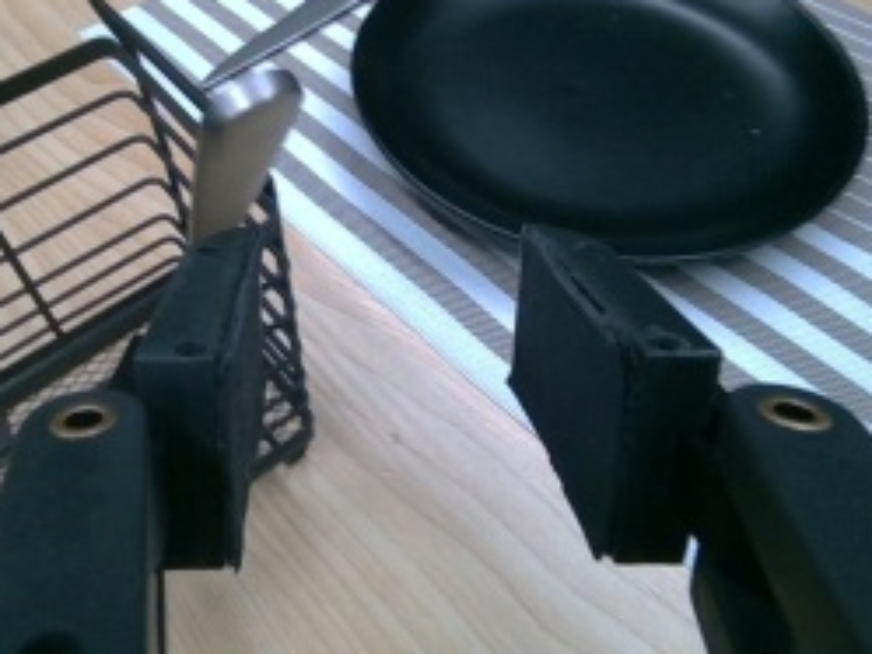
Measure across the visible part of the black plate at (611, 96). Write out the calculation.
True size ≈ 20.7 cm
Edges: (359, 45), (864, 143)
Size in pixels = √((864 - 359)² + (143 - 45)²) = 514 px
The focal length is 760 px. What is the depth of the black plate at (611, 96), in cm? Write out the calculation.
Depth = focal length × true size / size in pixels = 760 × 20.7 / 514 = 30.6 cm
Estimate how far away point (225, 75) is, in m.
0.374
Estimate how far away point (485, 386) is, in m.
0.265
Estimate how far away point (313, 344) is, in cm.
28.0
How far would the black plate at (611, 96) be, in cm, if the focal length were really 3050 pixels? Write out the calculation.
Depth = focal length × true size / size in pixels = 3050 × 20.7 / 514 = 122.8 cm
